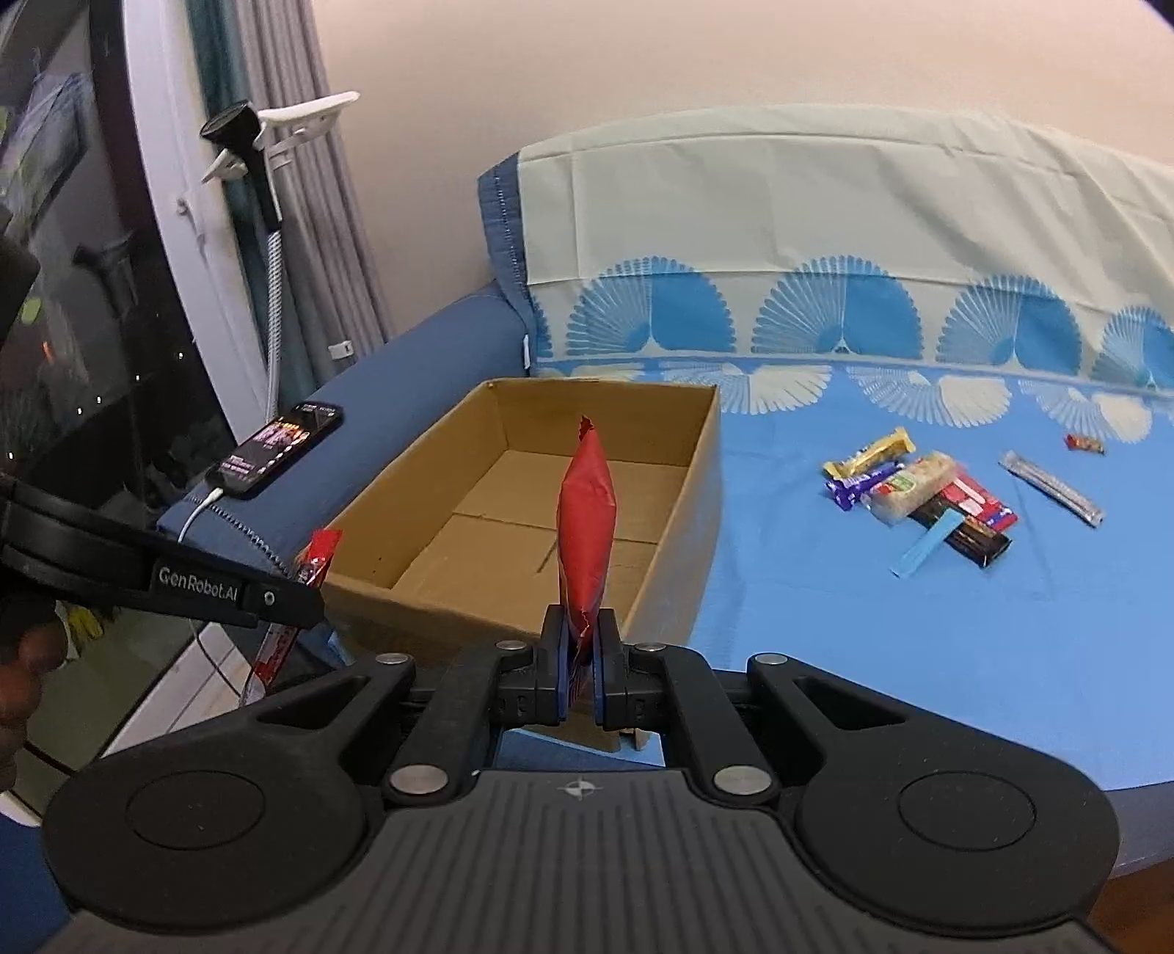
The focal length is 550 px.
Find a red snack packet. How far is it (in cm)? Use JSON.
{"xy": [585, 494], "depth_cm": 14.5}
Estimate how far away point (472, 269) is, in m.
1.100
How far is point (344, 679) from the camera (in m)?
0.079
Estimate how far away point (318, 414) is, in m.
0.546
